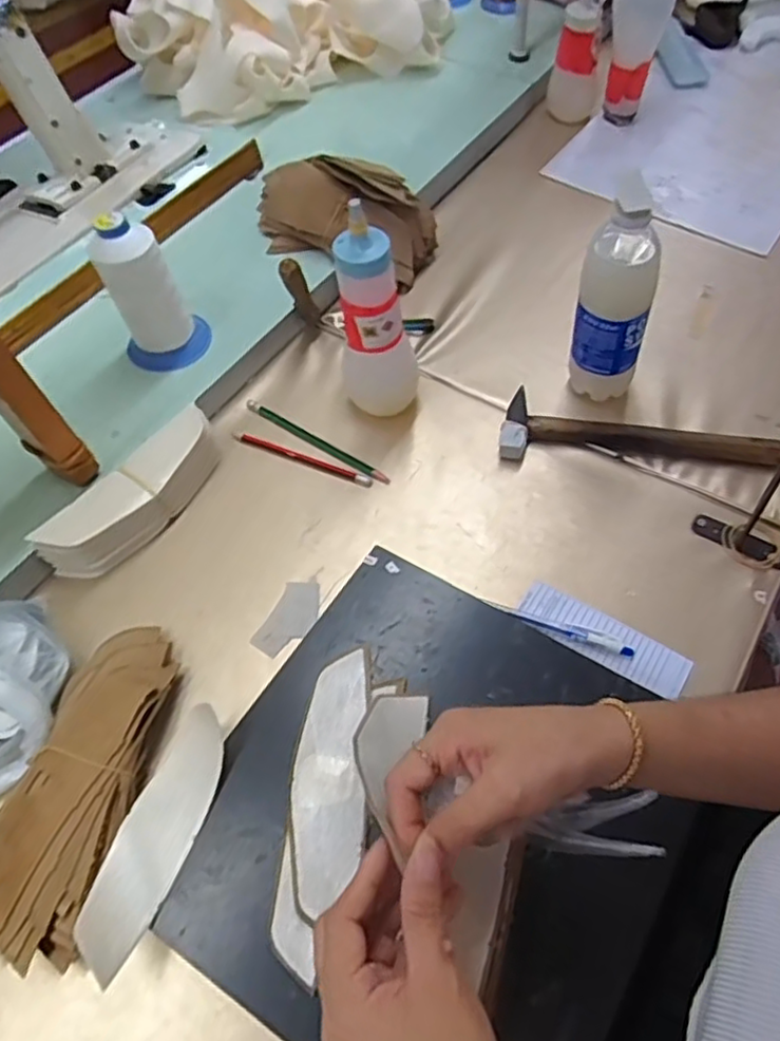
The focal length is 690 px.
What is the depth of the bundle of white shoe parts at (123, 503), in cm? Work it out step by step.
Edge pixels: (52, 569), (214, 438)
Real size across the view ≈ 18.2 cm
Size in pixels = sqrt((214 - 52)^2 + (569 - 438)^2) = 208 px
Distance from the camera = focal length * real size / size in pixels = 690 * 18.2 / 208 = 60.4 cm
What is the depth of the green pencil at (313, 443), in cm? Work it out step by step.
Edge pixels: (247, 403), (389, 483)
Real size across the view ≈ 15.5 cm
Size in pixels = sqrt((389 - 247)^2 + (483 - 403)^2) = 163 px
Distance from the camera = focal length * real size / size in pixels = 690 * 15.5 / 163 = 65.6 cm
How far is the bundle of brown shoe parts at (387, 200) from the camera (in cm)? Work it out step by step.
Edge pixels: (261, 192), (437, 244)
Real size across the view ≈ 20.2 cm
Size in pixels = sqrt((437 - 261)^2 + (244 - 192)^2) = 184 px
Distance from the camera = focal length * real size / size in pixels = 690 * 20.2 / 184 = 75.8 cm
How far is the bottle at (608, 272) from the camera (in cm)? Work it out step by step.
Edge pixels: (638, 171), (592, 400)
Real size across the view ≈ 20.7 cm
Size in pixels = sqrt((638 - 592)^2 + (400 - 171)^2) = 234 px
Distance from the camera = focal length * real size / size in pixels = 690 * 20.7 / 234 = 61.0 cm
